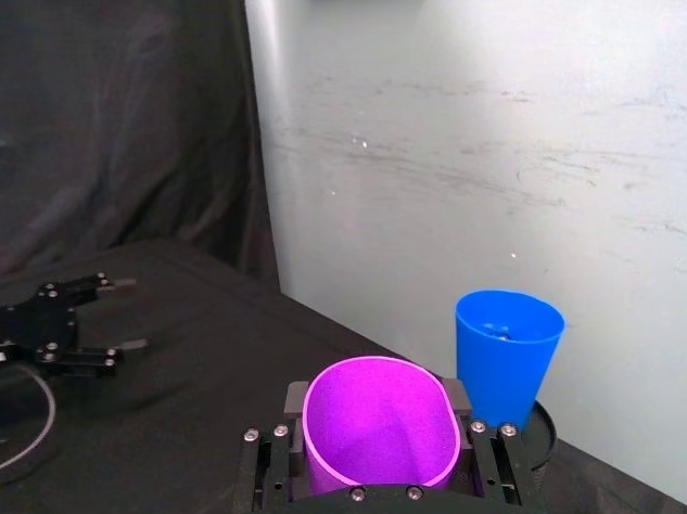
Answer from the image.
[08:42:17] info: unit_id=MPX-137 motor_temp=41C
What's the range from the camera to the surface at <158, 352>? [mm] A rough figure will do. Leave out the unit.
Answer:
513
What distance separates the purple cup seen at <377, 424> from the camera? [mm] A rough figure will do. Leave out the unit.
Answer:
168
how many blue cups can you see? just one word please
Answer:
one
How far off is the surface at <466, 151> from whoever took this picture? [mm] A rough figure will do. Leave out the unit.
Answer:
698
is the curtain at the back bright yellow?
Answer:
no, the curtain at the back is black.
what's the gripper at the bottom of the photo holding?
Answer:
it's holding a purple cup between its fingers.
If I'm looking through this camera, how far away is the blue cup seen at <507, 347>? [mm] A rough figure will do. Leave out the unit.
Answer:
233
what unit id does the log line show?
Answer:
the unit id in the log line is MPX-137.
